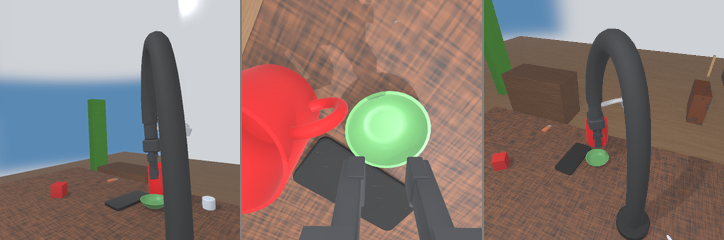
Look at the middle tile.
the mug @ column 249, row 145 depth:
8.6 in
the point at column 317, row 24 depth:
7.5 in
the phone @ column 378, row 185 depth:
9.9 in
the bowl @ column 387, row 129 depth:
8.9 in
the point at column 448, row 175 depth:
10.0 in
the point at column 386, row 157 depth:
9.1 in
